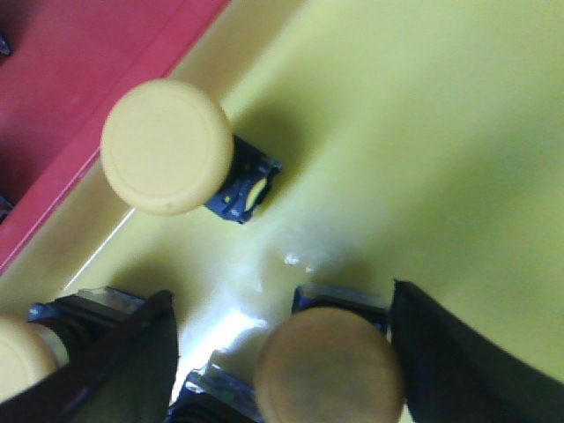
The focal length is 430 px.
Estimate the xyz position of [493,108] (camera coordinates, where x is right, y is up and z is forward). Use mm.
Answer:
(87, 38, 179)

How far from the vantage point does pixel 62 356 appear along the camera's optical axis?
0.135 metres

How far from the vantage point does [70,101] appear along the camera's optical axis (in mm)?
216

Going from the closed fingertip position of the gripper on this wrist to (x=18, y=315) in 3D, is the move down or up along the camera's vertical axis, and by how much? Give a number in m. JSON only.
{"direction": "down", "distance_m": 0.020}

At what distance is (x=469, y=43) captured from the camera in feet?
0.598

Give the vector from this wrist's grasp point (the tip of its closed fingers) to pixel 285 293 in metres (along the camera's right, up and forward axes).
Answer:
(0.000, -0.009, 0.074)

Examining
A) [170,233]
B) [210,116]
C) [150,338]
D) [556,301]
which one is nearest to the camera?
[150,338]

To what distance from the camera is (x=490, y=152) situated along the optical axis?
17.8 cm

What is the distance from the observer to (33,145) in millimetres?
217

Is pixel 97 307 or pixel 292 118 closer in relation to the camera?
pixel 97 307

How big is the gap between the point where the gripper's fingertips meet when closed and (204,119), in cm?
6.0

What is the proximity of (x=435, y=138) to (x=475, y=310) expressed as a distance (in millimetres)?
72

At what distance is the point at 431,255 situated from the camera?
18.0 centimetres

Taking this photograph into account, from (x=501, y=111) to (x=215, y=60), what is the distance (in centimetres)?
12.0

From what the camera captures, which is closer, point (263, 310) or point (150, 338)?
point (150, 338)

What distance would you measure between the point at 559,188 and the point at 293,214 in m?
0.106

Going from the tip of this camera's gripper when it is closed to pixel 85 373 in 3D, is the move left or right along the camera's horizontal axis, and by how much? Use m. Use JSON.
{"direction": "left", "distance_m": 0.036}

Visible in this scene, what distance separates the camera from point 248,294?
0.635 feet

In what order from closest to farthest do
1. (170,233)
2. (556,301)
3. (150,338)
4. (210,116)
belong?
(150,338), (210,116), (556,301), (170,233)

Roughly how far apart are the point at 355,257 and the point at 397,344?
77mm

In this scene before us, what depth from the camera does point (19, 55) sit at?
222 mm

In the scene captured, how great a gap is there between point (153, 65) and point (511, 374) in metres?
0.159

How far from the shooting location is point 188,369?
7.73 inches

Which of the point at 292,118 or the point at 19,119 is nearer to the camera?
the point at 292,118

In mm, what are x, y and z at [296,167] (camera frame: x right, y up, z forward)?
(8, 15, 193)

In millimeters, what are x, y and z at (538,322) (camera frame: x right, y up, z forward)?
(101, -47, 171)

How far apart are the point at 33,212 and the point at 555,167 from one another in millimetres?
211
